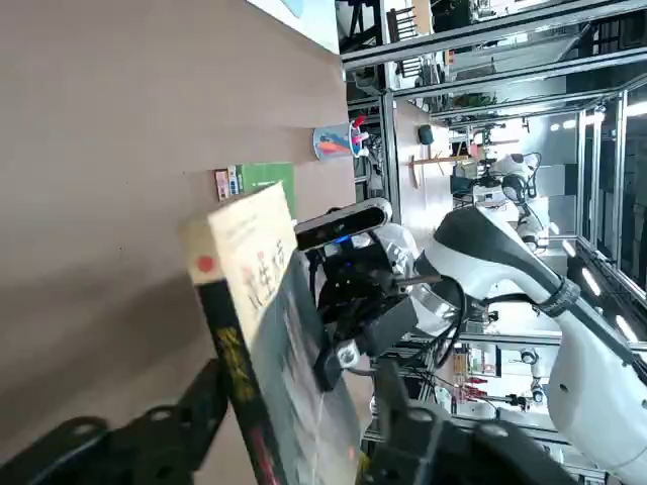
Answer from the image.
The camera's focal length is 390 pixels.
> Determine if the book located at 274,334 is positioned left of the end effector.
yes
